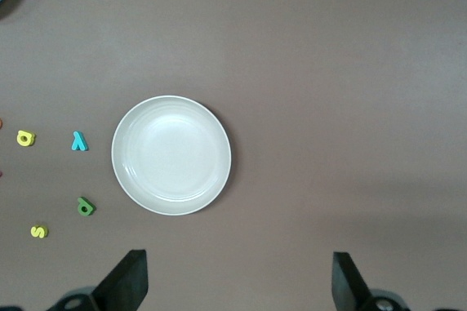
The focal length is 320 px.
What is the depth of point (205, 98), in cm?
52.4
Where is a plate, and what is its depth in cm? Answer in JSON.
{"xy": [171, 155], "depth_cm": 53.5}
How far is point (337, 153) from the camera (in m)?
0.525
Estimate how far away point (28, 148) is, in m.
0.548
